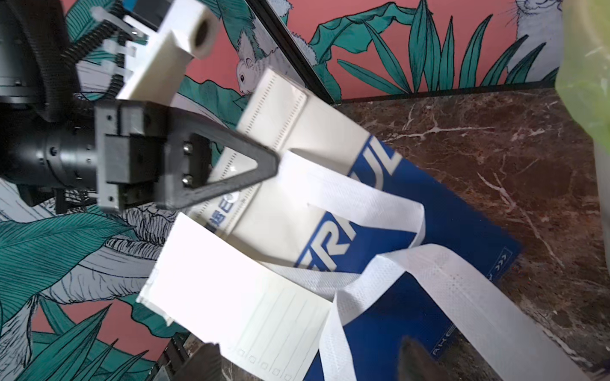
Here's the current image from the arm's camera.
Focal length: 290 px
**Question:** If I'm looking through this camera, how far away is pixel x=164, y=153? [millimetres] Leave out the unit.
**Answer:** 196

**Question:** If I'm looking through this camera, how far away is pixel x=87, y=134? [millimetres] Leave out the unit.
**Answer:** 198

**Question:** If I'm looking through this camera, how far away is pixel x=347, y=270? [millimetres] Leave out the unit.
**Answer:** 225

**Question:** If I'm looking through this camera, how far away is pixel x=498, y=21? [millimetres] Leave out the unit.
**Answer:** 467

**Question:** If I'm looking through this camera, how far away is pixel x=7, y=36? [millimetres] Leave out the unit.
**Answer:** 174

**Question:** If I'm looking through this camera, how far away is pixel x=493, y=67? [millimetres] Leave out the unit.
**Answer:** 533

